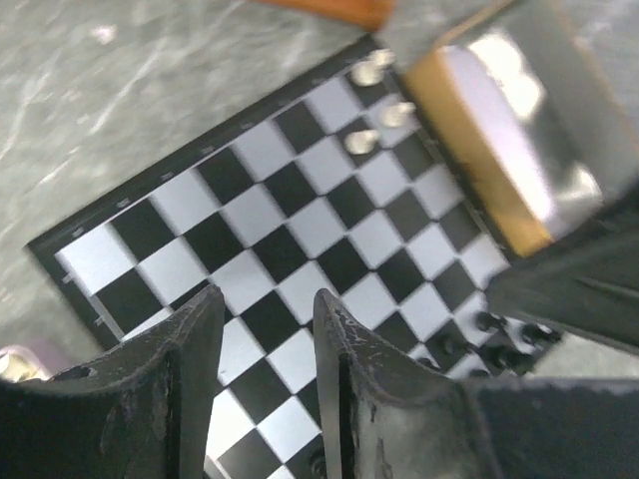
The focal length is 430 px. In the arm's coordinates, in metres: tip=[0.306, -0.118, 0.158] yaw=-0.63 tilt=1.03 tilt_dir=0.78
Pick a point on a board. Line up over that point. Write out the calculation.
Board: pixel (267, 215)
Where the gripper would land: (220, 293)
Gap right in the picture ~ 0.028 m
Gap up in the picture ~ 0.052 m
Picture right, in the arm's axes = (cos(yaw), sin(yaw)) = (cos(-0.63), sin(-0.63)) = (0.808, -0.589)
Picture up, in the arm's axes = (-sin(yaw), cos(yaw)) = (0.589, 0.808)
Move = gap right * picture right + gap up * picture up = 0.028 * (0.808, -0.589) + 0.052 * (0.589, 0.808) = (0.053, 0.026) m
New position = tip + move = (0.306, -0.118) + (0.053, 0.026) = (0.359, -0.092) m
Length of the move = sqrt(0.053**2 + 0.026**2) = 0.059 m
Already lined up (within 0.02 m)? 0.059 >= 0.02, so no
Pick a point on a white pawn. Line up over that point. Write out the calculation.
White pawn: pixel (396, 114)
Where the gripper would land: (220, 293)
Gap right in the picture ~ 0.119 m
Gap up in the picture ~ 0.129 m
Picture right, in the arm's axes = (cos(yaw), sin(yaw)) = (cos(-0.63), sin(-0.63)) = (0.808, -0.589)
Picture up, in the arm's axes = (-sin(yaw), cos(yaw)) = (0.589, 0.808)
Move = gap right * picture right + gap up * picture up = 0.119 * (0.808, -0.589) + 0.129 * (0.589, 0.808) = (0.172, 0.034) m
New position = tip + move = (0.306, -0.118) + (0.172, 0.034) = (0.478, -0.084) m
Length of the move = sqrt(0.172**2 + 0.034**2) = 0.175 m
Already lined up (within 0.02 m)? 0.175 >= 0.02, so no
